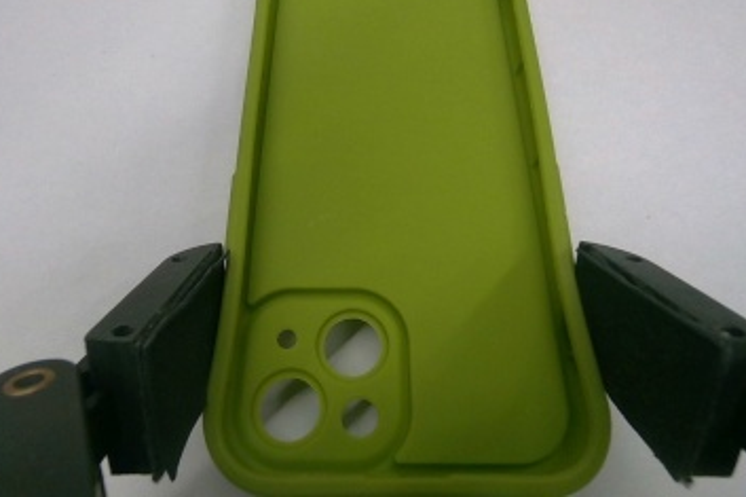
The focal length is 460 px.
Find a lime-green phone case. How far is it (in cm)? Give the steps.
Location: (400, 233)
Opposite edges: (229, 242), (569, 242)
Size in the image = 569 - 229 = 340 px
Actual size ≈ 6.8 cm
Distance from the camera = focal length * actual size / size in the image = 460 * 6.8 / 340 = 9.2 cm
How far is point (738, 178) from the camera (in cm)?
12.2
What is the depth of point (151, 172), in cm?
13.2
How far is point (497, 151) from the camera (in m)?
0.104
